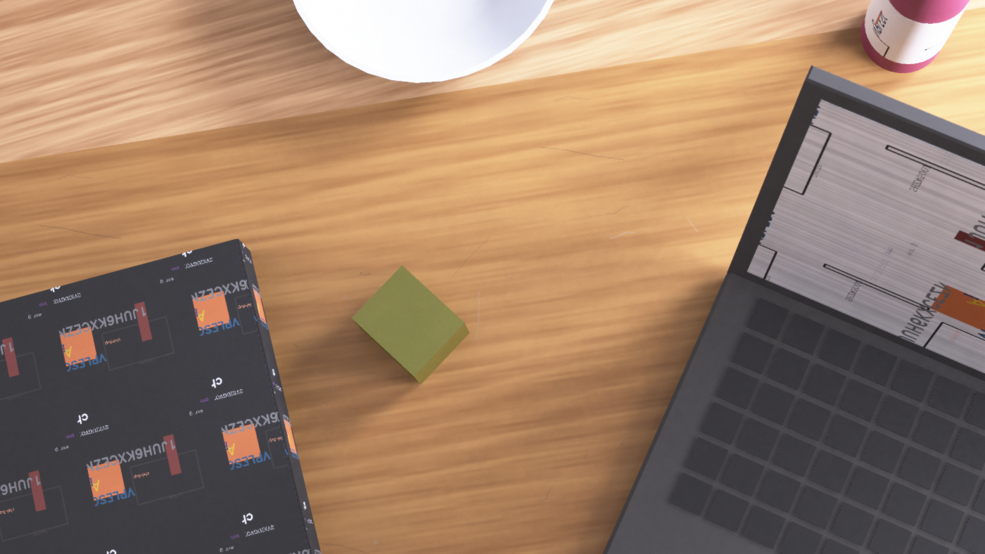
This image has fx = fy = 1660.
The distance separating the surface at (205, 550) and the block at (411, 325) is roughly 0.147 m.
Looking through the camera, the block at (411, 325) is about 0.813 m away.
Relative to the camera, the surface at (917, 552) sits at a depth of 0.793 m.
The z-distance from the camera to the surface at (717, 453) is 0.808 m.
The surface at (981, 110) and the surface at (122, 87) sit about 0.447 m from each other.
The camera's distance to the surface at (969, 305) comes out to 0.752 m.
